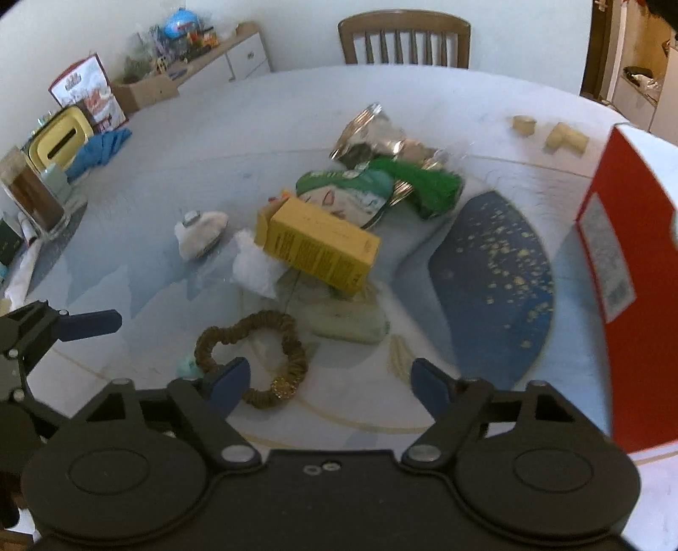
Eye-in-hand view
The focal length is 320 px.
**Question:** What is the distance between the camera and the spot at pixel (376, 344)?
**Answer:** 7.9 inches or so.

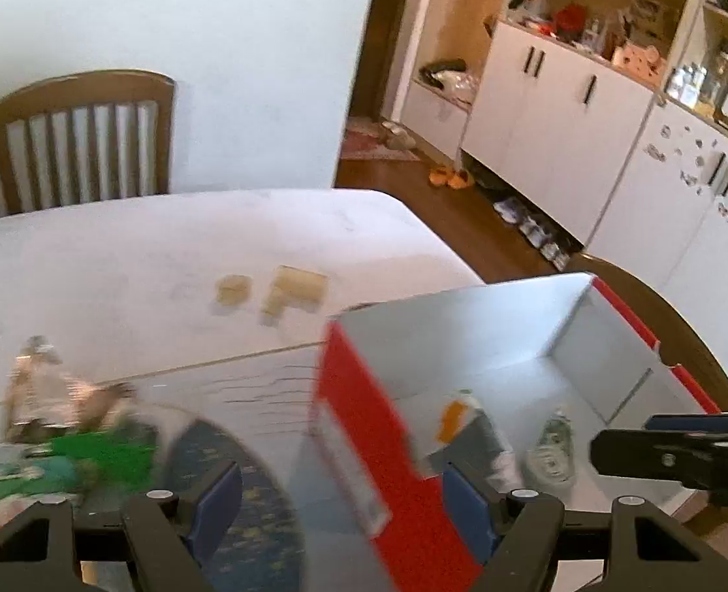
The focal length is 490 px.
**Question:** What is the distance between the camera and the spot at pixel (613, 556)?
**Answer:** 2.6 inches or so.

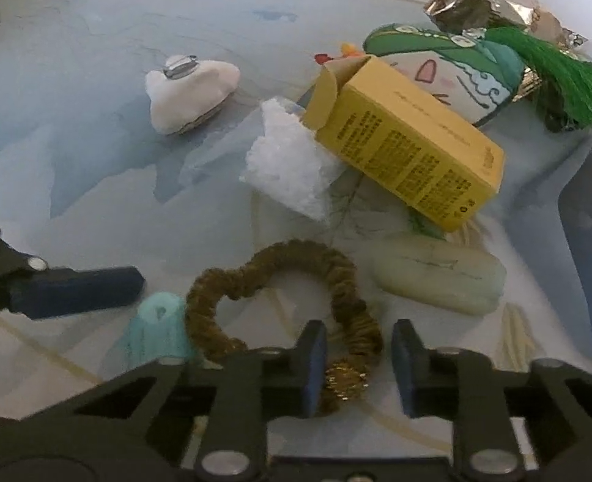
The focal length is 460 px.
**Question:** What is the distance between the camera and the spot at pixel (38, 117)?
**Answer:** 10.8 inches or so.

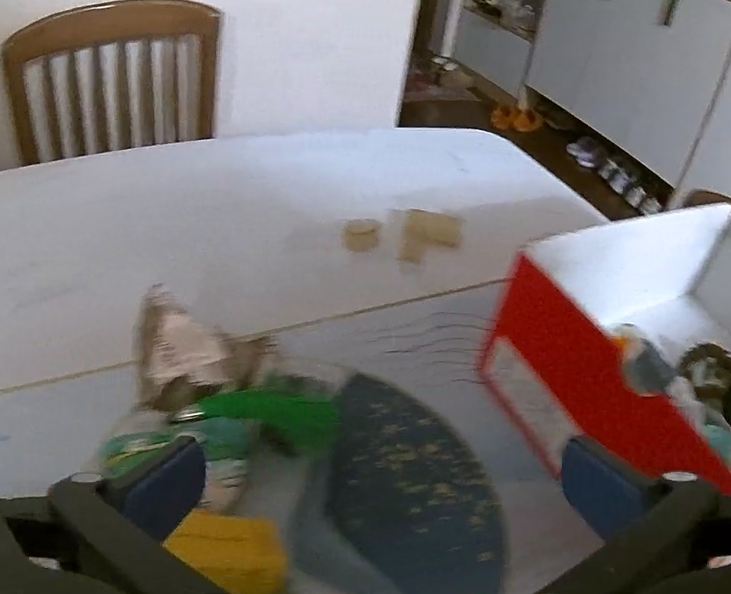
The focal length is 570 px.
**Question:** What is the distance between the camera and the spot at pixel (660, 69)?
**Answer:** 74.6 inches or so.

